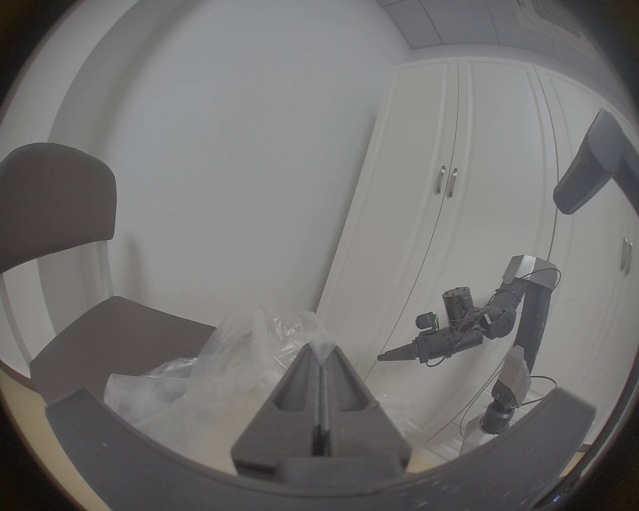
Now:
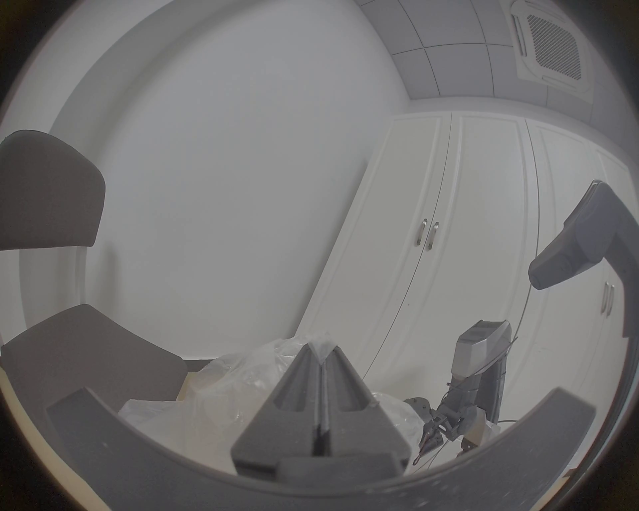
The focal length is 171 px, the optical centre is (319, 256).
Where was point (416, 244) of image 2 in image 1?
[436, 192]
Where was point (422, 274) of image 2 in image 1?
[445, 222]
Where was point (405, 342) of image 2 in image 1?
[432, 293]
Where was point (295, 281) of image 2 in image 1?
[315, 244]
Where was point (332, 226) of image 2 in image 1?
[347, 185]
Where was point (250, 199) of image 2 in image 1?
[260, 166]
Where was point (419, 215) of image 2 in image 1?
[436, 163]
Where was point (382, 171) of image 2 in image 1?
[392, 121]
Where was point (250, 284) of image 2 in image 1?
[273, 251]
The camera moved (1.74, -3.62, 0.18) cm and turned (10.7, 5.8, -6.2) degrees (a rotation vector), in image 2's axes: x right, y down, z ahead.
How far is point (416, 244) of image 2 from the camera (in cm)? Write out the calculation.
Same point in image 1: (436, 192)
Lens distortion: too large to triangulate
Depth ≈ 58.9 cm
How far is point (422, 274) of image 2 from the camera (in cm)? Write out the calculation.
Same point in image 1: (445, 222)
Lens distortion: too large to triangulate
Depth ≈ 54.8 cm
